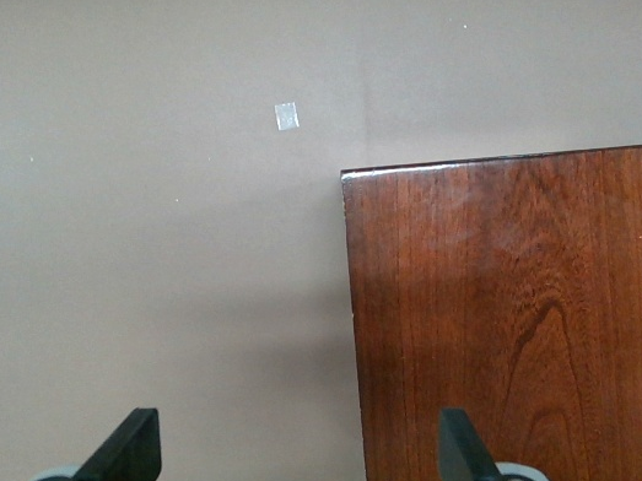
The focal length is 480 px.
- Which is nearer in depth, the surface at (470, 327) or the surface at (271, 411)?
= surface at (470, 327)
- What's the straight distance from the surface at (470, 327) over to the surface at (19, 281) in m? Digits only.
= 0.553
- What depth does the camera see the surface at (38, 16) at in m? Digits only.
= 0.566
- The surface at (50, 117) — depth in m? Digits only.
= 0.579
